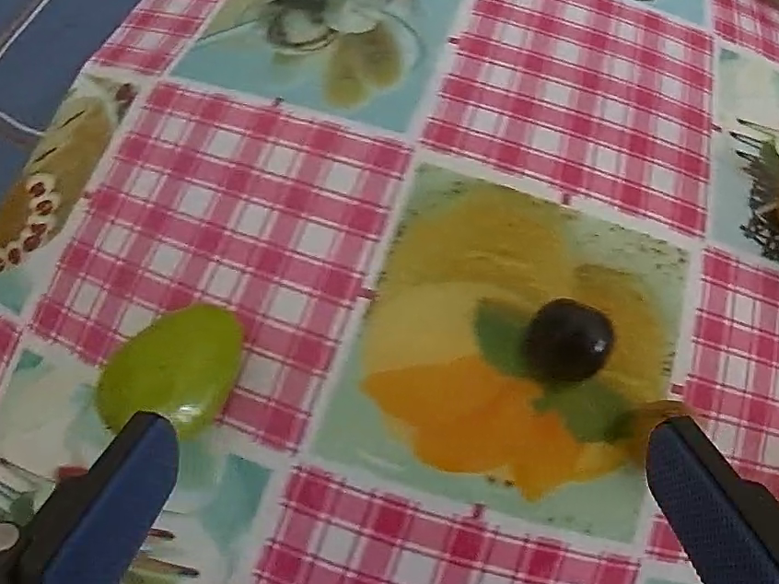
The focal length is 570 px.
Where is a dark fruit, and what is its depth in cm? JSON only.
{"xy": [569, 340], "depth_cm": 17.0}
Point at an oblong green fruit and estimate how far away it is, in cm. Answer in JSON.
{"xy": [175, 368], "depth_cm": 15.5}
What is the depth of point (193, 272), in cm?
20.0
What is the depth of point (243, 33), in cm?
24.6
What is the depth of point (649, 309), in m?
0.197
